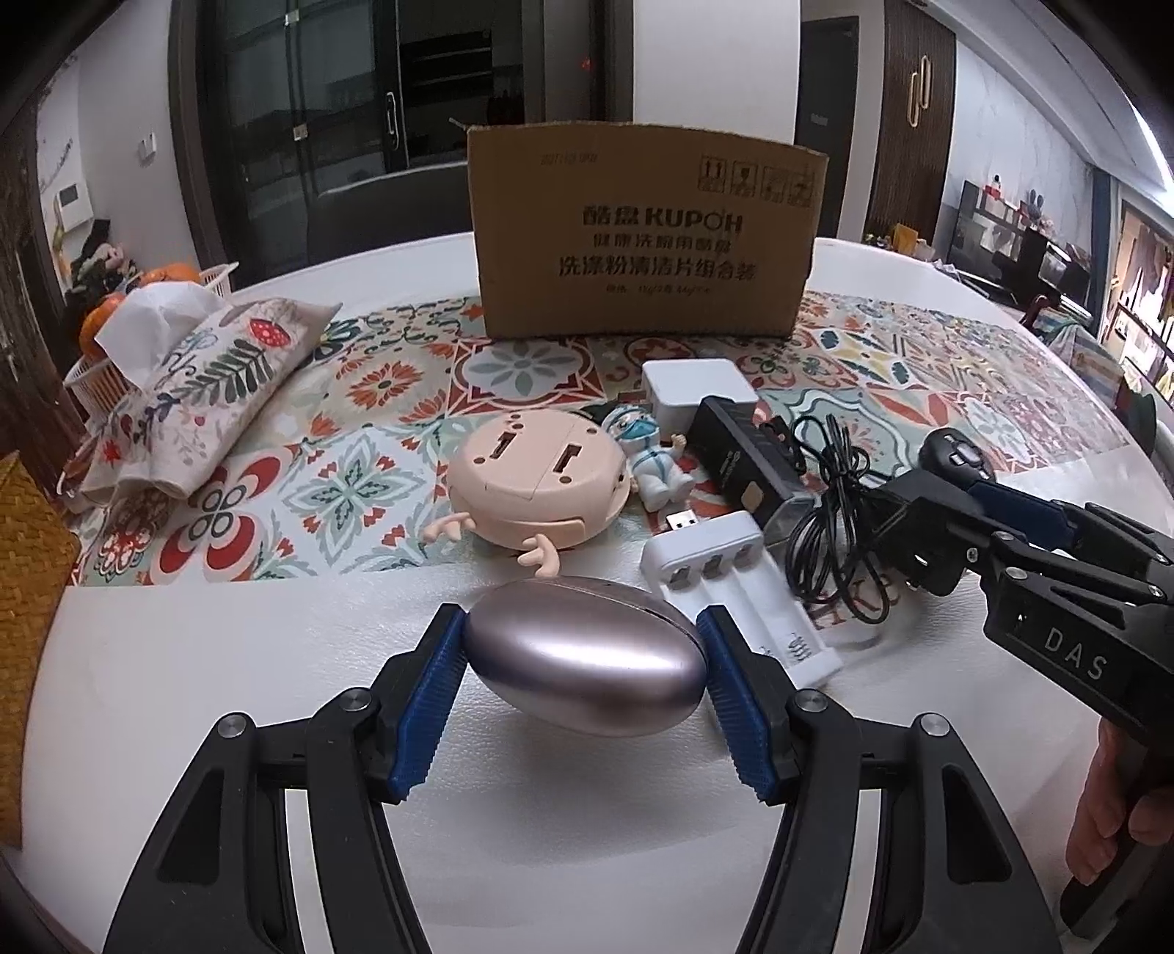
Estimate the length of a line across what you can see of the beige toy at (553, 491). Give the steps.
Actual size ≈ 6.6 cm
Edges: (450, 463), (622, 510)
Size in pixels = sqrt((622 - 450)^2 + (510 - 463)^2) = 178 px
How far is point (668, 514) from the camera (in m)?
0.19
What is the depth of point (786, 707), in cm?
7.0
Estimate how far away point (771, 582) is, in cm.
16.3
